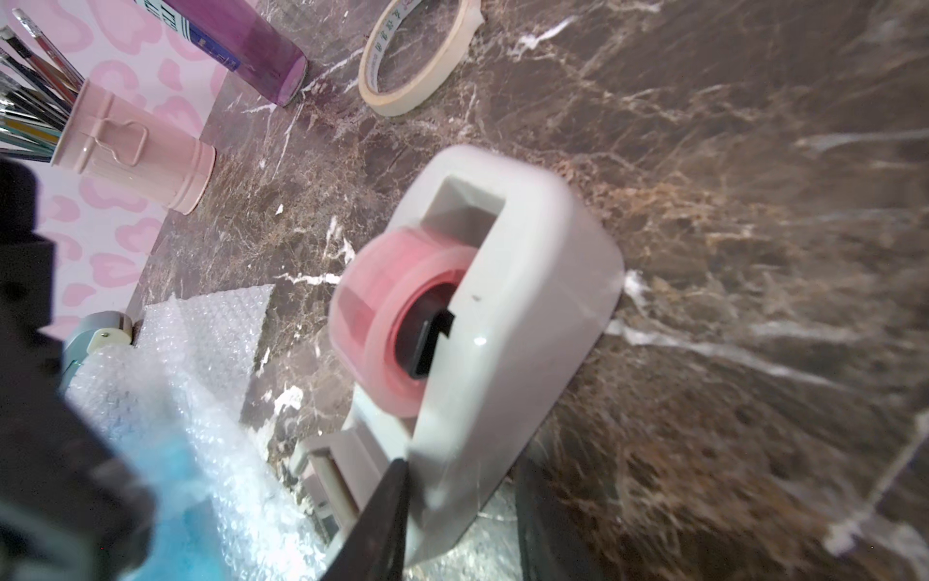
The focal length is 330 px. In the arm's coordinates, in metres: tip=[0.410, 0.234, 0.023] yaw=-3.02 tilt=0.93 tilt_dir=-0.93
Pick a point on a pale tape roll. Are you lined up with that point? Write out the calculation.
Pale tape roll: pixel (392, 103)
Spot straight below the gripper: (463, 477)
Error right in the image ~ -0.061 m
Error up in the image ~ 0.176 m
Image right, in the arm's axes = (cos(yaw), sin(yaw)) = (cos(-3.02), sin(-3.02)) = (-0.993, -0.121)
Image up, in the arm's axes = (-sin(yaw), cos(yaw)) = (0.121, -0.993)
Move = error right * image right + error up * image up = -0.061 * (-0.993, -0.121) + 0.176 * (0.121, -0.993) = (0.082, -0.167) m
Goal = tip + move = (0.410, 0.234) + (0.082, -0.167) = (0.492, 0.067) m
Length of the move = sqrt(0.082**2 + (-0.167)**2) = 0.186 m
Lined up (within 0.02 m)? 0.186 >= 0.02, so no
